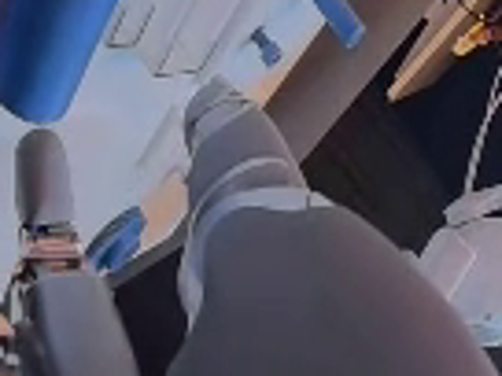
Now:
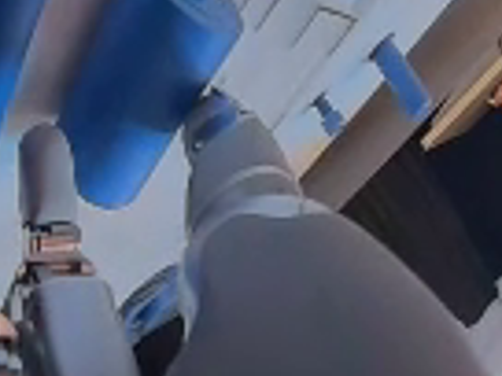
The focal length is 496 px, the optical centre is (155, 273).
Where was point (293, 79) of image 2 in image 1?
[223, 10]
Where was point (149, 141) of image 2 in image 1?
[72, 58]
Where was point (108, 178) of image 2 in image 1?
[37, 94]
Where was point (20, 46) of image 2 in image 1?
out of view
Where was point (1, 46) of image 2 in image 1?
out of view
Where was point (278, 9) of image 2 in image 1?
out of view
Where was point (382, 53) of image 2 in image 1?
out of view
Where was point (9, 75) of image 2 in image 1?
out of view
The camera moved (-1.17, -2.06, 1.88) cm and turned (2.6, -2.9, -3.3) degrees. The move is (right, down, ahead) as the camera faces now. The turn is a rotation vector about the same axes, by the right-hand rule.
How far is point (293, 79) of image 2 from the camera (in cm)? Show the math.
Match in image 1: (223, 10)
Lens distortion: too large to triangulate
Estimated depth ~ 20.5 cm
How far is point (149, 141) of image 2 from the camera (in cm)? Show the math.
Match in image 1: (72, 58)
Lens distortion: too large to triangulate
Estimated depth ~ 13.6 cm
